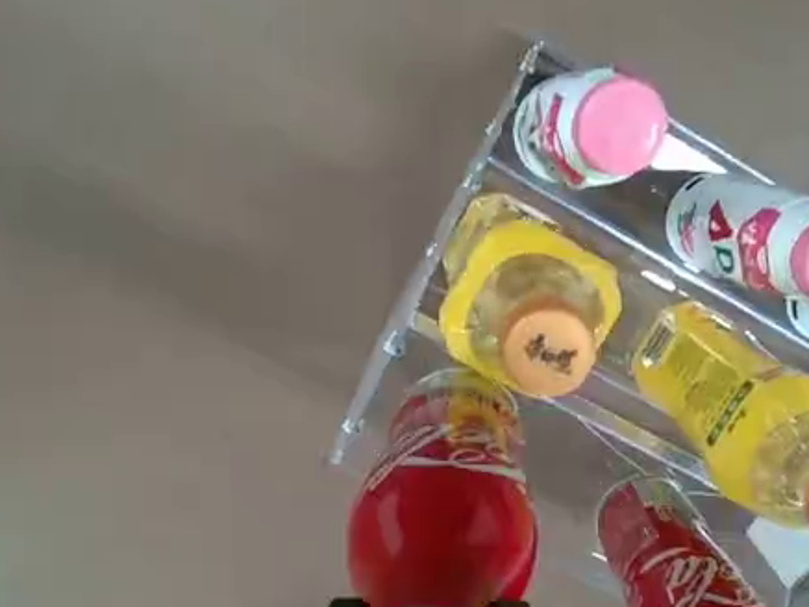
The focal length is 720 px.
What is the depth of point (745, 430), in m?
0.290
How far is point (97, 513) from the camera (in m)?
0.582
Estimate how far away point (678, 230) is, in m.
0.481
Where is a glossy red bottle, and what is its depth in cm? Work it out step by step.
Position in the image: (439, 535)
Edge pixels: (355, 588), (525, 591)
Size in the image = sqrt((525 - 355)**2 + (591 - 588)**2) = 170 px
Physical size ~ 3.9 cm
Depth = focal length * physical size / size in the image = 720 * 3.9 / 170 = 16.5 cm
